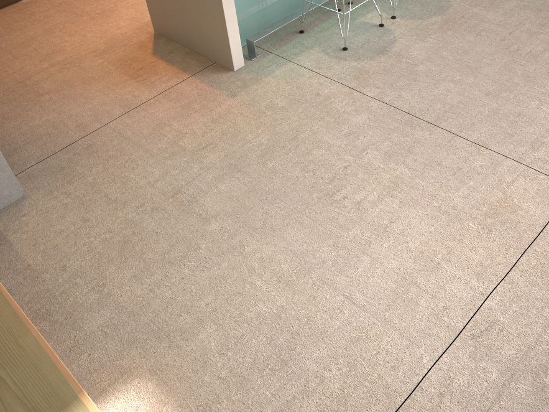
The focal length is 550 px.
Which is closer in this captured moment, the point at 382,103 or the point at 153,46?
the point at 382,103

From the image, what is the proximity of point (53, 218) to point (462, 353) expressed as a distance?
1740 millimetres

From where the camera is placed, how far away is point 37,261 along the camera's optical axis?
227 cm

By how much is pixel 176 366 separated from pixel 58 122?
165cm

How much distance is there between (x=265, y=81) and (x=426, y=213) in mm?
1259

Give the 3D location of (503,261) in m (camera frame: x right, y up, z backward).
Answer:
(0.84, -0.20, -2.02)

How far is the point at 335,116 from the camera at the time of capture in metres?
2.72

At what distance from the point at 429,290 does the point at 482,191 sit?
0.56 m

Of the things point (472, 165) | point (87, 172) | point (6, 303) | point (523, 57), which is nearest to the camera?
point (6, 303)

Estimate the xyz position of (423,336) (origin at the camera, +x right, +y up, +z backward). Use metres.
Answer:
(0.49, -0.43, -1.85)

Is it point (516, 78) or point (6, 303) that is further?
point (516, 78)

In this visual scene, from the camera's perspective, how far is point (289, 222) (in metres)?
2.27

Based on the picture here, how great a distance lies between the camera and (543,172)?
2.31 meters

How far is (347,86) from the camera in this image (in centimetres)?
289

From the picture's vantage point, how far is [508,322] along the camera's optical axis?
72.9 inches

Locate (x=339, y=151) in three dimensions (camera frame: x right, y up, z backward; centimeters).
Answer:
(30, 25, -254)

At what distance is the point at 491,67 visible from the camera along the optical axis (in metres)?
2.88

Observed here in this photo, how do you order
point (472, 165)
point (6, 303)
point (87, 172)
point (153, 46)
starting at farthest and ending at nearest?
point (153, 46)
point (87, 172)
point (472, 165)
point (6, 303)

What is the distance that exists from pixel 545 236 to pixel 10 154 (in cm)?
248

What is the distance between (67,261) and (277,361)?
3.19 ft

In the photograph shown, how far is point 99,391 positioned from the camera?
1.85m

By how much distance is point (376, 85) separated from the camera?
287 cm

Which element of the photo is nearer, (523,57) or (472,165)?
(472,165)
